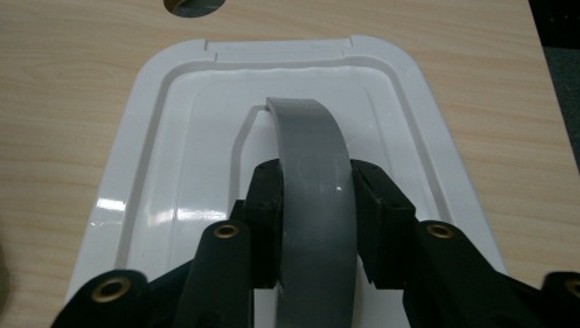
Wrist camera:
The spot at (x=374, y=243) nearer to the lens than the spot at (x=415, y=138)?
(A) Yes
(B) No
(A)
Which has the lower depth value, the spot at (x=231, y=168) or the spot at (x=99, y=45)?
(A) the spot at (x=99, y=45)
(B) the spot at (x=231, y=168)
(B)
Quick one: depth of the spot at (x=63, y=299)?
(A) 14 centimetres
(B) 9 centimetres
(A)
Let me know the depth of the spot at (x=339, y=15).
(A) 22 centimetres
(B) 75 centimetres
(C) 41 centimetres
(A)
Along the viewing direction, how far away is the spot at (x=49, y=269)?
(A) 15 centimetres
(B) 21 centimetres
(A)
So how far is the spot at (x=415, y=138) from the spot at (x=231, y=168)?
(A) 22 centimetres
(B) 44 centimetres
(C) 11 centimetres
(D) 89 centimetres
(C)
